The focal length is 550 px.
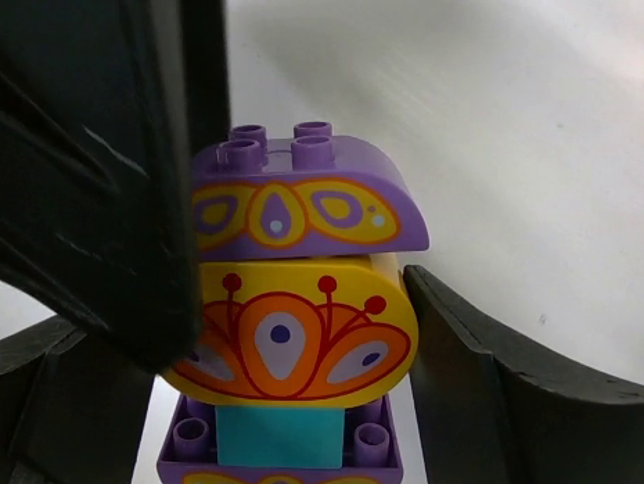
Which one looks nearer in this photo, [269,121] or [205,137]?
[205,137]

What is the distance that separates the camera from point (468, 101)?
24.6 centimetres

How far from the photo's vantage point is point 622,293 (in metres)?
0.243

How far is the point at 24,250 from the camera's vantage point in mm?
75

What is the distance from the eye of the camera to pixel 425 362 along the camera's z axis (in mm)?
118

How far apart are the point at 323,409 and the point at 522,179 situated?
0.158 m

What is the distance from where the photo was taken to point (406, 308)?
12.2 centimetres

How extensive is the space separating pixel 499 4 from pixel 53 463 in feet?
0.807

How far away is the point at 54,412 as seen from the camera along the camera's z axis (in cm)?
8.3

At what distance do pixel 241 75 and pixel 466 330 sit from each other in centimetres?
19.4

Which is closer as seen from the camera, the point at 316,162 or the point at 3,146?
the point at 3,146

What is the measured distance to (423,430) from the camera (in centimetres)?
12.2

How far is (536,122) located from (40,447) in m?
0.230

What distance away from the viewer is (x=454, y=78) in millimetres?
246

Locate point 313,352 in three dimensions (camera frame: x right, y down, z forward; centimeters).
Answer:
(-0.2, 2.5, 12.6)

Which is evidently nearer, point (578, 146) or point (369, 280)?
point (369, 280)

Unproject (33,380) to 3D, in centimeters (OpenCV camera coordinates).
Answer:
(-4.1, 2.0, 7.7)

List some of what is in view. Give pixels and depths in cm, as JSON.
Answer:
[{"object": "purple arched brick", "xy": [306, 204], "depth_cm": 11.3}]
